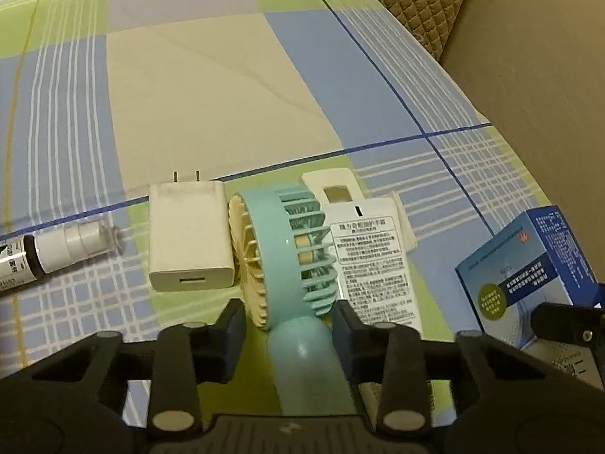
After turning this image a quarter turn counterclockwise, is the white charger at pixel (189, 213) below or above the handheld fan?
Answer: Below.
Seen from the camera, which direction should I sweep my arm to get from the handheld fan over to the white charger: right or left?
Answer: Left.
